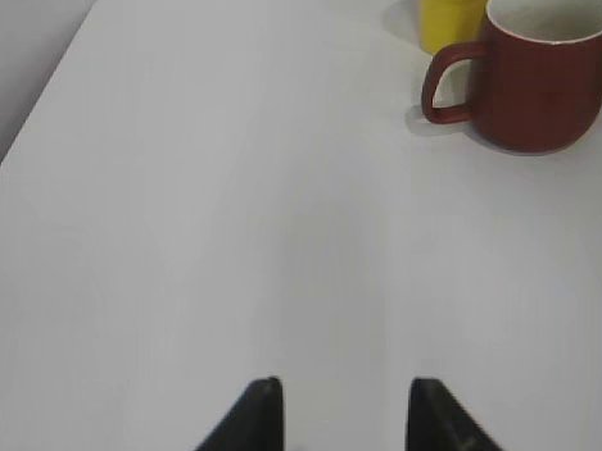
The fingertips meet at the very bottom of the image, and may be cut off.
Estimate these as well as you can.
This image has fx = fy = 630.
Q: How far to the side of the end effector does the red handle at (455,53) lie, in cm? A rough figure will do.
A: 7 cm right.
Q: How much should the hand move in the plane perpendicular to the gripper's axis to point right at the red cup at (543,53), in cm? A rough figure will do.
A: 12 cm right; 5 cm up.
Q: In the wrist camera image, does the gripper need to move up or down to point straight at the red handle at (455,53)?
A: Up.
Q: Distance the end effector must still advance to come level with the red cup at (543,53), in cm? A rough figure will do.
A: 29 cm.
